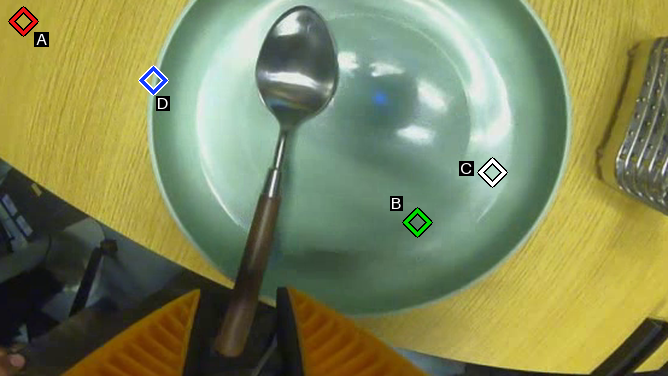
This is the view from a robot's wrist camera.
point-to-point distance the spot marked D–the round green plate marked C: 18 cm
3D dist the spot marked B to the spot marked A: 31 cm
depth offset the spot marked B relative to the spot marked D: 4 cm
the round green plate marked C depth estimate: 20 cm
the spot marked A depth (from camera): 20 cm
